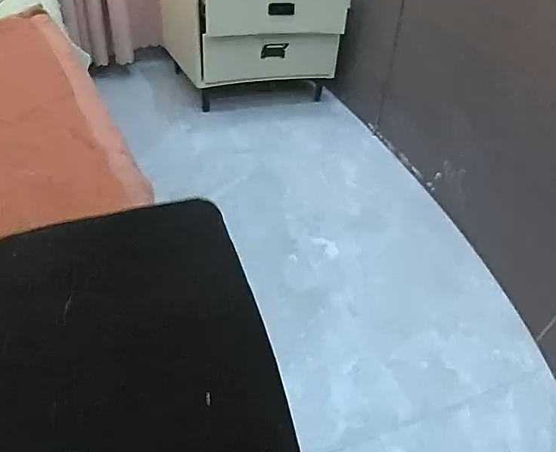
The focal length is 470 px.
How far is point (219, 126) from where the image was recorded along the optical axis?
1353mm

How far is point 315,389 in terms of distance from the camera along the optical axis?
0.801 m

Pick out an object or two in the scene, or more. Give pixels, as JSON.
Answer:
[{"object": "pale nightstand", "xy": [264, 29]}]

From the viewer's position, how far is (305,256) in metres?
1.033

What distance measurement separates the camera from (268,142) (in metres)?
1.324
